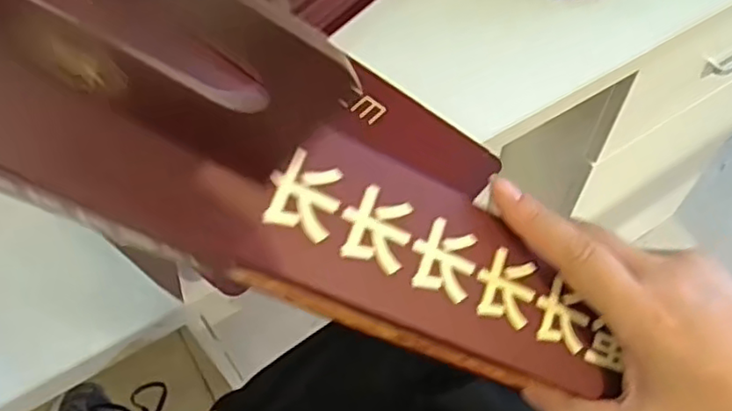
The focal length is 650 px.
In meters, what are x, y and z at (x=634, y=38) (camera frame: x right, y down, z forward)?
(0.267, -0.166, 0.620)

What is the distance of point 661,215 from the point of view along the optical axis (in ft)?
3.553

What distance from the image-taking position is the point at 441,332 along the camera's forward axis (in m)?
0.264

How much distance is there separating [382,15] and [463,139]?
14.93 inches

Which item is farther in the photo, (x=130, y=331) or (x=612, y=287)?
(x=130, y=331)

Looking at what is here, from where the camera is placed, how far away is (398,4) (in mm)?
752

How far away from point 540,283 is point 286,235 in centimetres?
11.6

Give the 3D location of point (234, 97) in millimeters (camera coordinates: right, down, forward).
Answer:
(-38, -32, 196)

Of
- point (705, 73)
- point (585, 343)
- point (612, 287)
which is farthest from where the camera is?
point (705, 73)

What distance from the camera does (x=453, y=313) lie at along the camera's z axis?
10.52 inches

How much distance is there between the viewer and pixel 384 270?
0.841 ft

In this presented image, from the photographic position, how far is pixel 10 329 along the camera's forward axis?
452mm

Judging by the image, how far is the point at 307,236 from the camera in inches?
9.72

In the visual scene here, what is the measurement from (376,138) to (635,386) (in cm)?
23.2

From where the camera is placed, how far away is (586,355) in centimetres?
29.0

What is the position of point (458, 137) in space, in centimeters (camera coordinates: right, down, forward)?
(6.4, -4.6, 43.7)

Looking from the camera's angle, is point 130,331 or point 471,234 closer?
point 471,234

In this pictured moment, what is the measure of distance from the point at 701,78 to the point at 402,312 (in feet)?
1.984

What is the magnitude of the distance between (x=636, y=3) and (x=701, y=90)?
167 mm

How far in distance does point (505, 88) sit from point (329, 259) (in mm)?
511

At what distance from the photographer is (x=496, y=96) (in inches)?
28.38

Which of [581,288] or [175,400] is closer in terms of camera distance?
[581,288]

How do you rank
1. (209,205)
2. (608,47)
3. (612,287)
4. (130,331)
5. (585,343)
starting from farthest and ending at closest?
(608,47) > (130,331) > (585,343) > (612,287) > (209,205)
